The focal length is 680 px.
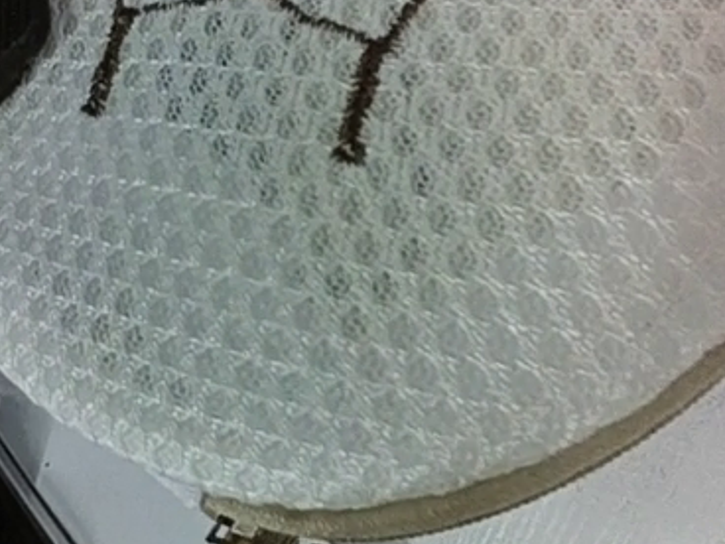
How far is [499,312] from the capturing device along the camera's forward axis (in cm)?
7.3

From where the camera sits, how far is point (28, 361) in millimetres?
87

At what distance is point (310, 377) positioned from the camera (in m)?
0.078

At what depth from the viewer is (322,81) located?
0.082 metres

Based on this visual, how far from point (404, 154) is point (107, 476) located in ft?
1.114

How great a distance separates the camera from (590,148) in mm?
73

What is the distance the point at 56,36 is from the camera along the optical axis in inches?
3.67

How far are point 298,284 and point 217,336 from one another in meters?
0.012

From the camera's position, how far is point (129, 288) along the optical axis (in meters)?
0.085

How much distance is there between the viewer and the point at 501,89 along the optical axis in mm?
76

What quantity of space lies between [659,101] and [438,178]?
0.027 meters

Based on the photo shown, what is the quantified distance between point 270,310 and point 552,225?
3.4 centimetres

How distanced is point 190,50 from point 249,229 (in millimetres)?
28

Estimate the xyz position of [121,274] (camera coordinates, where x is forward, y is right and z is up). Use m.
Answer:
(0.086, -0.032, -0.001)

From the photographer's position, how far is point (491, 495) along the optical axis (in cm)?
7.3

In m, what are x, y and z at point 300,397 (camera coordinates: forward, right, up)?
(0.078, -0.007, -0.015)

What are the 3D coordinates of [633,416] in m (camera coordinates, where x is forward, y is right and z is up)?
(0.070, 0.030, -0.016)

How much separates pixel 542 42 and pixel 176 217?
0.166 feet
